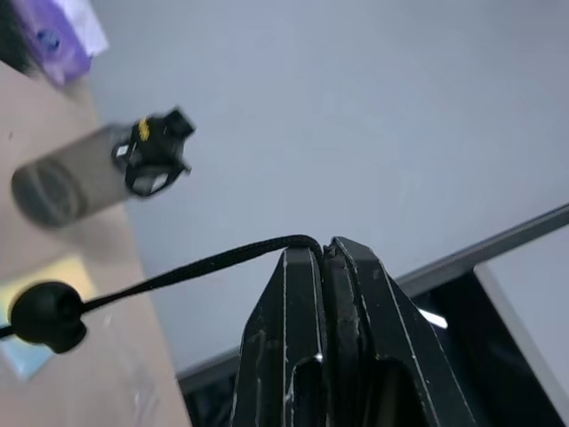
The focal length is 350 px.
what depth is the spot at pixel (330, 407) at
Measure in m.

0.062 metres

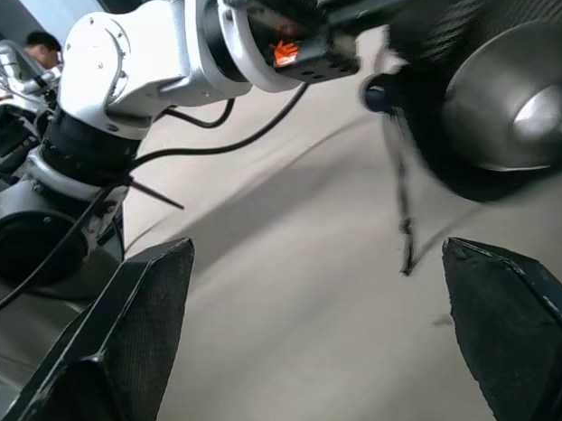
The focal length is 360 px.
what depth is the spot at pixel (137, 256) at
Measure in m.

0.080 metres

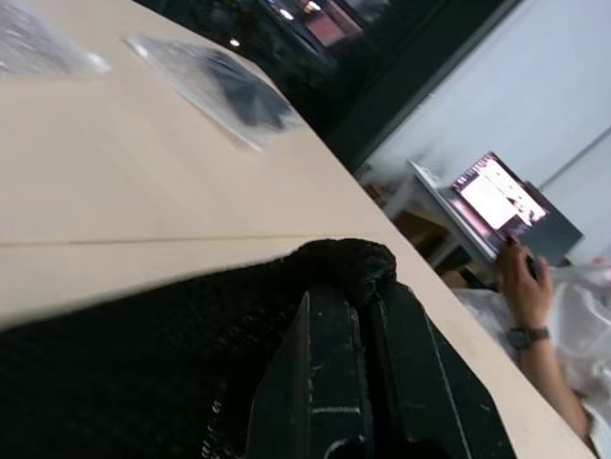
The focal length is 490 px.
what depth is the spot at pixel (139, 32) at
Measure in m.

0.558 metres

